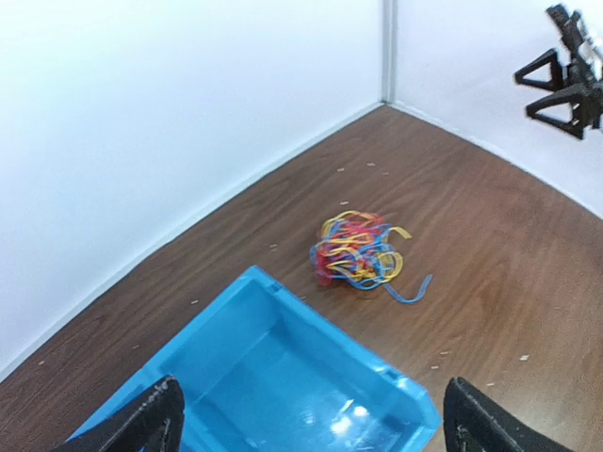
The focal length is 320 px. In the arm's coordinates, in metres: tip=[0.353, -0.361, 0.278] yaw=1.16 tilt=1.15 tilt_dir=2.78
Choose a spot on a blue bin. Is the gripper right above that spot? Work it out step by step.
Blue bin: pixel (273, 379)
Going straight down, the gripper lands at: (340, 446)
Error right in the picture ≈ -0.077 m
Error up in the picture ≈ 0.081 m
Picture right, in the arm's axes = (cos(yaw), sin(yaw)) = (cos(1.16), sin(1.16)) = (0.399, 0.917)
Picture up, in the arm's axes = (-sin(yaw), cos(yaw)) = (-0.917, 0.399)
Move = error right × picture right + error up × picture up = -0.077 × (0.399, 0.917) + 0.081 × (-0.917, 0.399) = (-0.105, -0.038) m
Target = tip + move = (0.353, -0.361) + (-0.105, -0.038) = (0.248, -0.399) m
Length of the move = √((-0.105)² + (-0.038)²) = 0.112 m
Lined up (within 0.02 m)? 0.112 ≥ 0.02, so no
